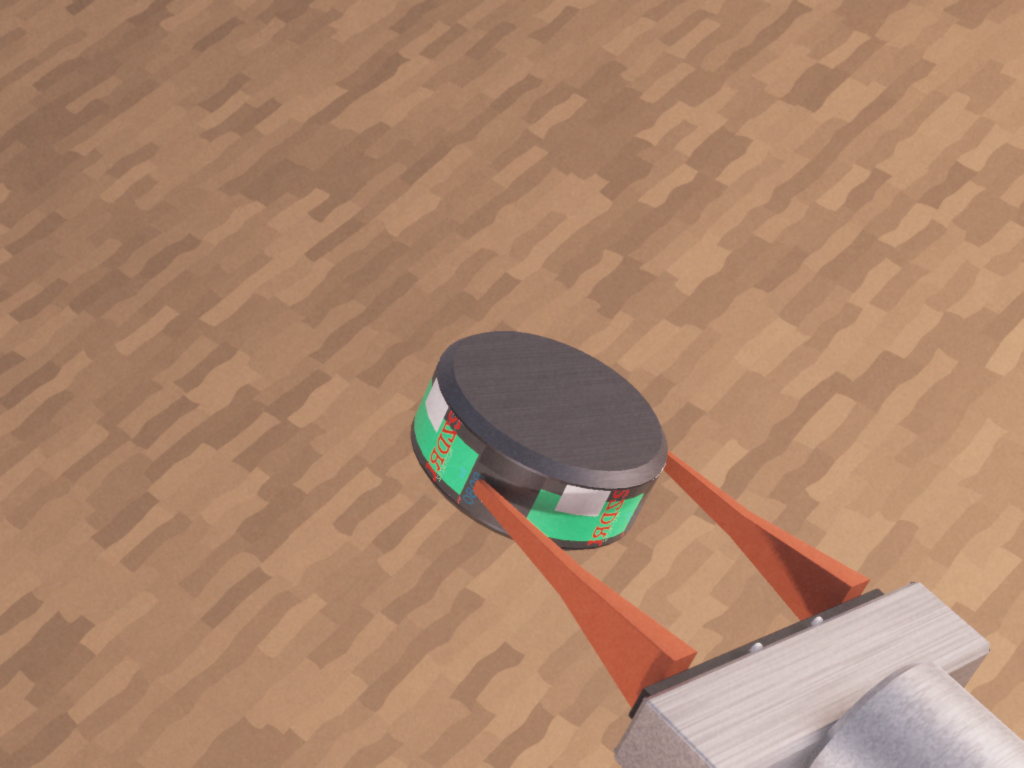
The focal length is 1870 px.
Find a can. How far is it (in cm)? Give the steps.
Position in the image: (539, 437)
Endpoints: (428, 386), (647, 496)
Span in the image = √((647 − 428)² + (496 − 386)²) = 245 px
True span ≈ 8.2 cm
Depth = focal length × true span / span in the image = 1870 × 8.2 / 245 = 62.6 cm
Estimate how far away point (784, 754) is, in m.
0.536
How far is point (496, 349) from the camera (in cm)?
64.8
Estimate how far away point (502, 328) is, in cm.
235.9
